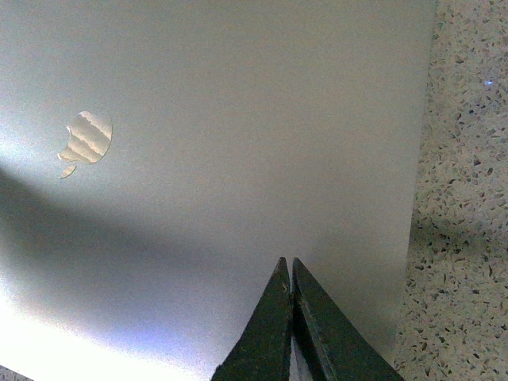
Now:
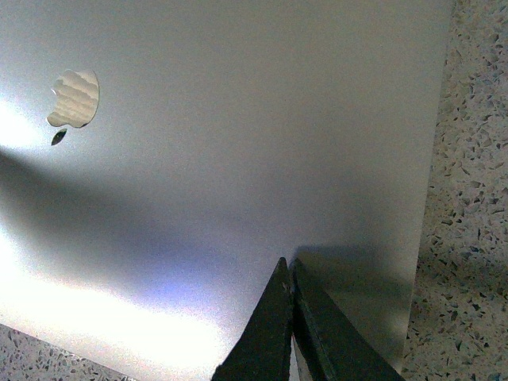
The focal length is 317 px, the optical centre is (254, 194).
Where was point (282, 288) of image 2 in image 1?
on the gripper
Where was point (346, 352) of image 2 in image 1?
on the gripper
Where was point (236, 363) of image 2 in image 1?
on the gripper
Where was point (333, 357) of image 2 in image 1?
on the gripper
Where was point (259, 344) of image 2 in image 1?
on the gripper
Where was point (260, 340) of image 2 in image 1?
on the gripper
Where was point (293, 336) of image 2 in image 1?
on the gripper
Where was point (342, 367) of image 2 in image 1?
on the gripper
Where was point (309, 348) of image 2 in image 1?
on the gripper
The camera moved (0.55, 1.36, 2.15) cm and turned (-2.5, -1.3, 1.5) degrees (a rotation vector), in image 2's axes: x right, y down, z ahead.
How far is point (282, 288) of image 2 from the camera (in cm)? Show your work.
Same point in image 1: it moves with the camera, so can't triangulate
Estimated depth ≈ 8.2 cm
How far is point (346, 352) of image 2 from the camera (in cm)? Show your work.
Same point in image 1: it moves with the camera, so can't triangulate
Estimated depth ≈ 6.3 cm
